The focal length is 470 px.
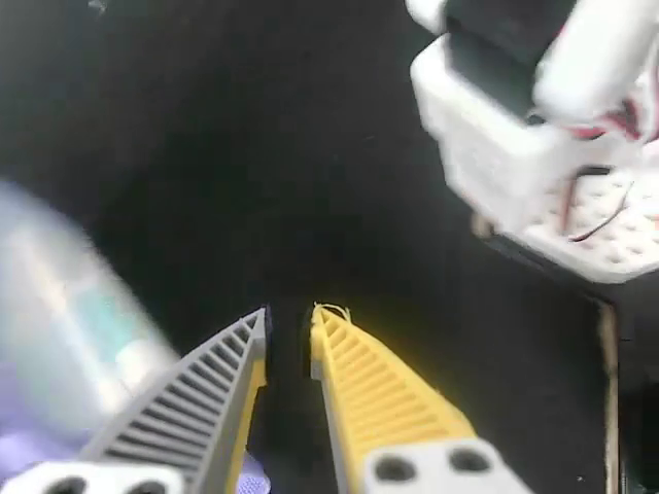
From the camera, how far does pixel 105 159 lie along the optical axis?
41.1 cm

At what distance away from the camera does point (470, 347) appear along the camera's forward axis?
0.264 m

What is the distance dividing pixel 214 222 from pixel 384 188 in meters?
0.129

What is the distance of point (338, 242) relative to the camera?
12.28 inches

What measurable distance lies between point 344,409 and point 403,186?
0.777 ft

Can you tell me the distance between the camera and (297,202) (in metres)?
0.333

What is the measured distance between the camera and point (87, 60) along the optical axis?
478 mm

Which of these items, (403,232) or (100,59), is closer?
(403,232)

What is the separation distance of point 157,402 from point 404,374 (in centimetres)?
5.0

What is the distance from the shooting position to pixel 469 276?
0.279 meters

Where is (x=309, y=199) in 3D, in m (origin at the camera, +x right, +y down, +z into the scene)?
(-0.007, -0.029, 0.330)

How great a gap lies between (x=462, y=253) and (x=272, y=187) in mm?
143

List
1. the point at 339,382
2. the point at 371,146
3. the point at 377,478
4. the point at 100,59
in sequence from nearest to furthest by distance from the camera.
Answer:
the point at 377,478
the point at 339,382
the point at 371,146
the point at 100,59

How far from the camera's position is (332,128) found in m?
0.345

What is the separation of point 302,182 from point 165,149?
0.132 m

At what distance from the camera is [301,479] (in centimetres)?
24.9

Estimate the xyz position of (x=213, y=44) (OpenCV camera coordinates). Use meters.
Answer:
(-0.092, -0.171, 0.411)

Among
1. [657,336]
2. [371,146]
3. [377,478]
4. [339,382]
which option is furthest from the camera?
[371,146]

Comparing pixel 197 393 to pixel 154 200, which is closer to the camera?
pixel 197 393

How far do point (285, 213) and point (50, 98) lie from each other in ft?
1.030

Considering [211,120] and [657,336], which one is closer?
[657,336]

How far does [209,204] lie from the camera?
1.175 feet

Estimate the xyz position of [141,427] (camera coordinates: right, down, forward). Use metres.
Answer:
(-0.031, 0.033, 0.083)
